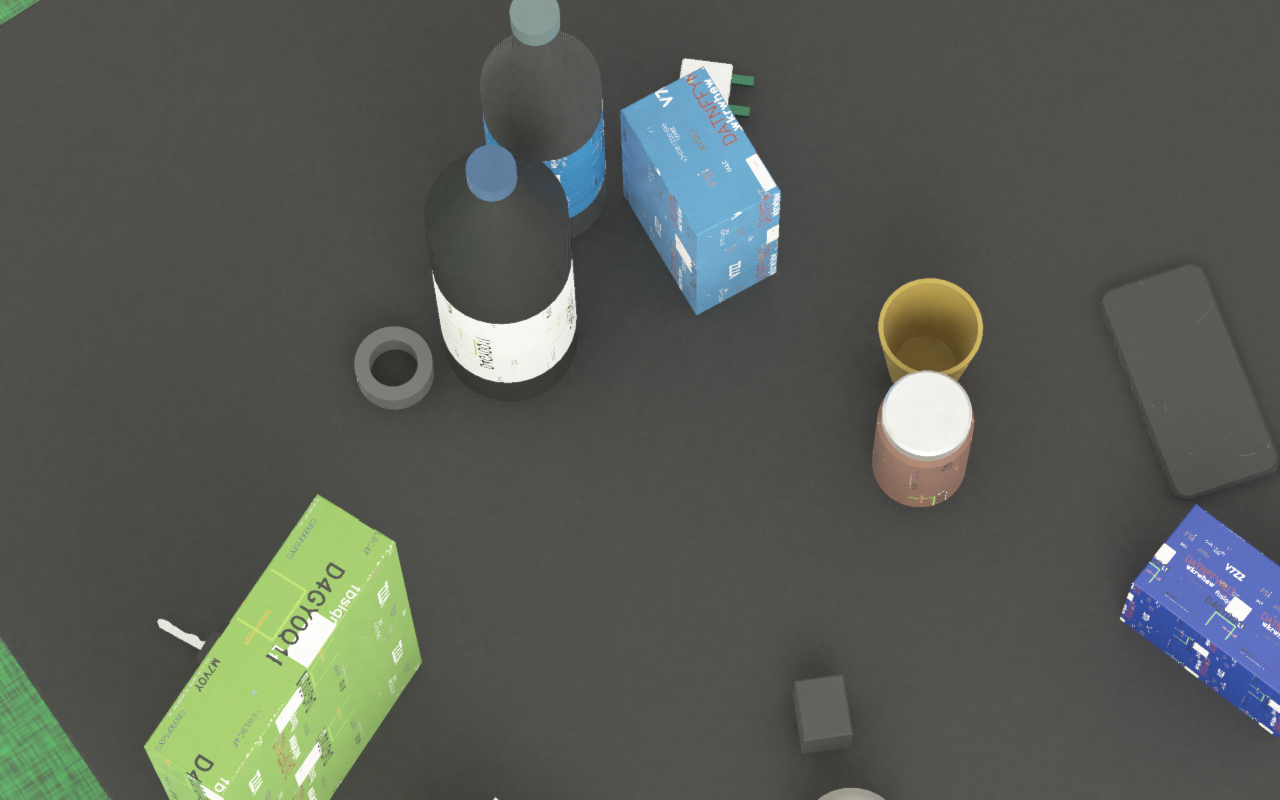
- Please tell me the depth of the block @ [822, 713] as seen from the camera. I need it in metres.
= 2.83
- In this photo, does the cup @ [929, 329] lie less than 7 m from the point the shot was taken from? (yes/no)
= yes
- Work out how far the box @ [700, 190] is from the camera's viewpoint. I need it in metres.
= 2.82
- What's the camera's distance to the jar @ [922, 439], in metres?
= 2.81
- What is the true 3D distance from the jar @ [922, 439] to the block @ [822, 713], in metres?
= 0.19
- More than 6.7 m between the camera and point [1202, 391]? (yes/no)
= no
- How far are the box @ [700, 190] and point [1213, 650] from each other, in metres?
= 0.43
